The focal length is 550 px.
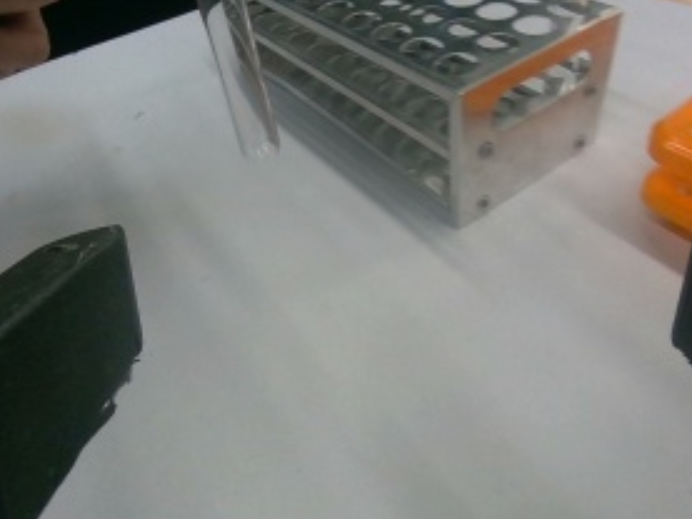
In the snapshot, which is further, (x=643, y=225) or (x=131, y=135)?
(x=131, y=135)

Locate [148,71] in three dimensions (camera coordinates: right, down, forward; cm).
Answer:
(-15.6, -14.9, 43.1)

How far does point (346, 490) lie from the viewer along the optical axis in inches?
7.29

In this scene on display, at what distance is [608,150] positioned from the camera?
0.284 meters

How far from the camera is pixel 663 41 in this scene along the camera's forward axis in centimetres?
35.2

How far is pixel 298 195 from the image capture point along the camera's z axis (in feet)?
0.974

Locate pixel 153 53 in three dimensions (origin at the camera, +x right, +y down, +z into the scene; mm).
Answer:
(-159, -171, 451)

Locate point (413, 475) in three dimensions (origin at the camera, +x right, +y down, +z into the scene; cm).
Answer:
(2.3, 7.3, 18.5)

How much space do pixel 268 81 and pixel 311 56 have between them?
9.0 cm

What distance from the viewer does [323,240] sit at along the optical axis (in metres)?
0.269

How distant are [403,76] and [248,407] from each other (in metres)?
0.152

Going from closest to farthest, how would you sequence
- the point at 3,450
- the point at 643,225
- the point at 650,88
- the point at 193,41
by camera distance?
the point at 3,450 < the point at 643,225 < the point at 650,88 < the point at 193,41

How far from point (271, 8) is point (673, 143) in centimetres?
23.5

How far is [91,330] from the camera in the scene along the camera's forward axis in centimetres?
7.6

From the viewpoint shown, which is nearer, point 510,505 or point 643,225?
point 510,505

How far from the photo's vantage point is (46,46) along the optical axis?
0.735 feet

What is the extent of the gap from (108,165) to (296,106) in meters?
0.125

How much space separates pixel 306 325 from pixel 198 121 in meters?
0.198

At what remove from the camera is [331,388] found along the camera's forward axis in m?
0.213

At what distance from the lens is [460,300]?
0.232m

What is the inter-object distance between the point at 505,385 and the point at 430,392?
0.092ft

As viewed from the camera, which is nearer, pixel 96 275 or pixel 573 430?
pixel 96 275

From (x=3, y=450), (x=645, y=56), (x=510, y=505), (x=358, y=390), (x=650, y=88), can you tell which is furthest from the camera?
(x=645, y=56)
